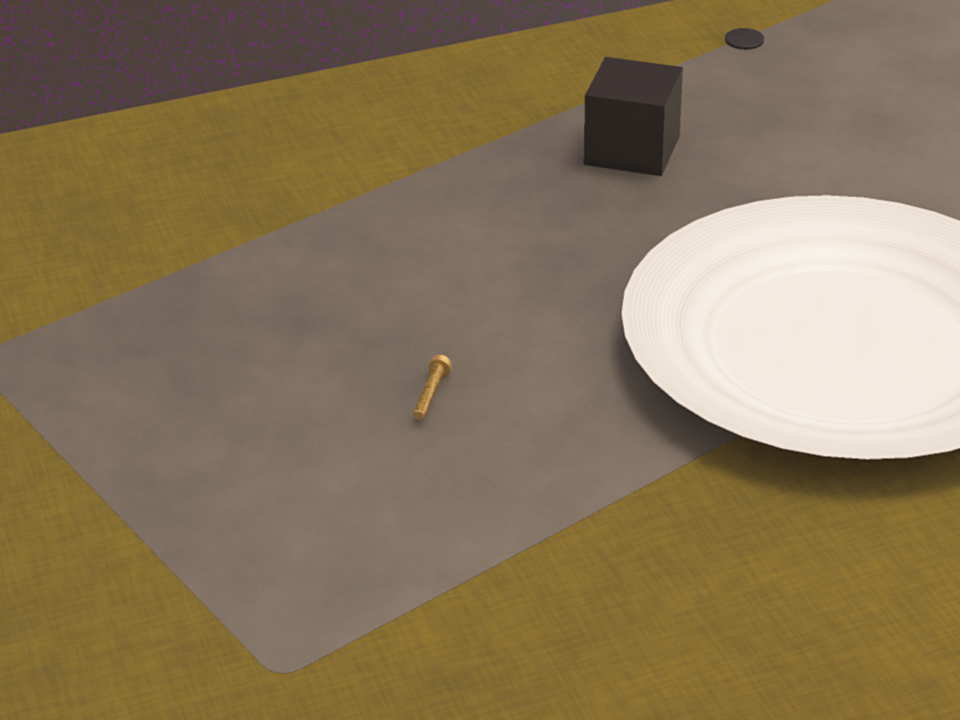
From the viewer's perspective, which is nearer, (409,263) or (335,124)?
(409,263)

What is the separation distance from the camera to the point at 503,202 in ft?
3.318

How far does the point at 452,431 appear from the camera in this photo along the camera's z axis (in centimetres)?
87.5

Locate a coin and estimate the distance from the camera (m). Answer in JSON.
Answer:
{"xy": [744, 38], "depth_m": 1.131}

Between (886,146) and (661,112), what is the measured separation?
4.74 inches

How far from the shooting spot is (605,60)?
1.040m

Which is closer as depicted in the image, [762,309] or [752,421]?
[752,421]

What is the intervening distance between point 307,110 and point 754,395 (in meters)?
0.317

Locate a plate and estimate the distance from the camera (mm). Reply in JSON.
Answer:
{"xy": [808, 324], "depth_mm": 923}

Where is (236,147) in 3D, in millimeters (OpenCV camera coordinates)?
(-120, -105, 1056)

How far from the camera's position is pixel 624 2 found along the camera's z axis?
1.508 metres

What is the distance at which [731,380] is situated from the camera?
890mm

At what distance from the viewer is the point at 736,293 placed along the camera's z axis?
94.1 cm

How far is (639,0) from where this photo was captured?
59.50 inches

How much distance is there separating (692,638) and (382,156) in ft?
1.175

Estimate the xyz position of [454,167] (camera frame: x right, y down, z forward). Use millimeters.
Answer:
(-12, -93, 1037)

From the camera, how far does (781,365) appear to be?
0.900m

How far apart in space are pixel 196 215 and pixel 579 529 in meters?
0.283

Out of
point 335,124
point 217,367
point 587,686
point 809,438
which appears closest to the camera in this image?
point 587,686
